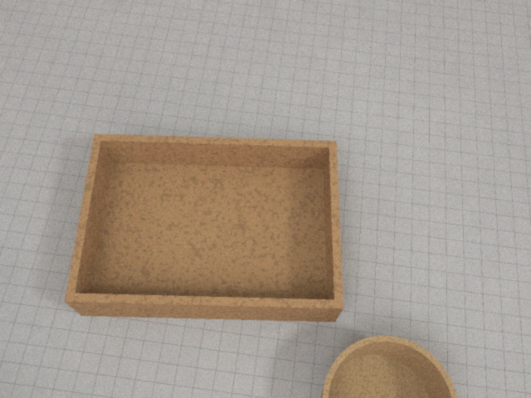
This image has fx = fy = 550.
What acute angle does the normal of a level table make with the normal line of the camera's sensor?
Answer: about 25°
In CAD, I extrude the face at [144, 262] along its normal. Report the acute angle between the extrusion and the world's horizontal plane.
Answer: about 90°
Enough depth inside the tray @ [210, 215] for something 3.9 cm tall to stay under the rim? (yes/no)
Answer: no
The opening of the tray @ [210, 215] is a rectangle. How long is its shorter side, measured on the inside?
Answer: about 8.2 cm
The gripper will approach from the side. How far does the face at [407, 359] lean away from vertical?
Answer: about 5°
